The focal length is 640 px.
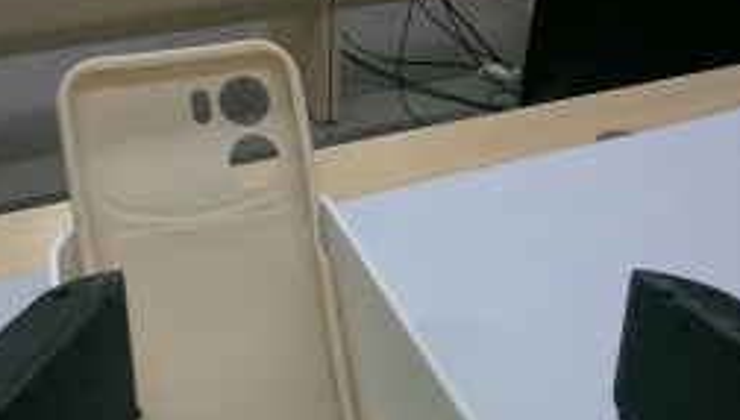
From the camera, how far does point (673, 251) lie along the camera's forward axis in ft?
1.275

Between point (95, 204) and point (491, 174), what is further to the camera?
point (491, 174)

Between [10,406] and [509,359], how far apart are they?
0.271 m

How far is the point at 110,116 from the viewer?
216mm

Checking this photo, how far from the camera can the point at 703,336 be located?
0.083 m

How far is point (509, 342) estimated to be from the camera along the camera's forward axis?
315 millimetres

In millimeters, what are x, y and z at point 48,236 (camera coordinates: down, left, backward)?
(17, 206, -395)

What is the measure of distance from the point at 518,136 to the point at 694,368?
0.458m

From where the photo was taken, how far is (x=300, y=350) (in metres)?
0.230

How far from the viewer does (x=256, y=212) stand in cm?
22.9

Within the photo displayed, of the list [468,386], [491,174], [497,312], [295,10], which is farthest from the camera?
[295,10]

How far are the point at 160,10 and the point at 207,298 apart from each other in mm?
1481

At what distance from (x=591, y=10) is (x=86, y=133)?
1406mm

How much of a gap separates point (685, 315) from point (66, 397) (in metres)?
0.079

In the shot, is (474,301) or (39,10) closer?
(474,301)

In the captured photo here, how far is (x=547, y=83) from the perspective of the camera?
154.7 cm

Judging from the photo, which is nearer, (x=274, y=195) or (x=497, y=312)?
(x=274, y=195)

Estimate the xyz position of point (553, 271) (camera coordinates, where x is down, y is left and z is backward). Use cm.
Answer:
(3.5, -10.2, -36.4)

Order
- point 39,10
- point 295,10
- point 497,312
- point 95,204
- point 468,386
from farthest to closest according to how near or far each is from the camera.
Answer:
point 295,10, point 39,10, point 497,312, point 468,386, point 95,204

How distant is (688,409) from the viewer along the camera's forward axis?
0.085 metres

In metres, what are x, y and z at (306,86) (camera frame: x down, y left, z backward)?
(-0.360, 0.189, -1.908)

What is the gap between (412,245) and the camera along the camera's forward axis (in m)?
0.373

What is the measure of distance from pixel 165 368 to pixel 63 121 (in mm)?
91
